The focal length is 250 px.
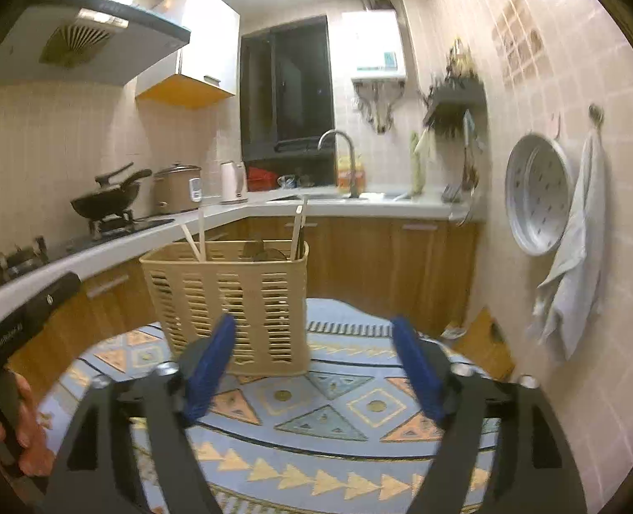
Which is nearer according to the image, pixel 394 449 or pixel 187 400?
pixel 187 400

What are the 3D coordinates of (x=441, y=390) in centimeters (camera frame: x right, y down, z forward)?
(4.1, 4.4, 6.8)

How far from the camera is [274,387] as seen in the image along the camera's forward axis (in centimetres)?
26.0

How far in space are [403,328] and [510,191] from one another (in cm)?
63.0

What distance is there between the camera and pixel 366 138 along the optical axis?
1.436m

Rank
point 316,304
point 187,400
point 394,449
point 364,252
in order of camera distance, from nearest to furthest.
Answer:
point 187,400, point 394,449, point 316,304, point 364,252

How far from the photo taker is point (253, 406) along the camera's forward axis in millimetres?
232

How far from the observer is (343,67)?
1.306 meters

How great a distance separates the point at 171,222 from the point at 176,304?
0.687 m

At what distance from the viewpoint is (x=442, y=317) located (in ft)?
3.483

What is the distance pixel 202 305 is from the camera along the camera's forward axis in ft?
0.804

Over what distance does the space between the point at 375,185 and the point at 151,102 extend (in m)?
1.466

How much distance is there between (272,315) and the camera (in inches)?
9.86

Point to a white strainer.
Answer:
(536, 197)

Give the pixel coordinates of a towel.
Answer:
[574,255]

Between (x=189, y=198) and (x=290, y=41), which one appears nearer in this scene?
(x=189, y=198)

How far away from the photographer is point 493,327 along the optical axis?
671 millimetres

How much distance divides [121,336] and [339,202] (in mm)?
913

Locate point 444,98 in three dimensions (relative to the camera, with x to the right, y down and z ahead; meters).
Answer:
(0.468, -0.577, 0.708)
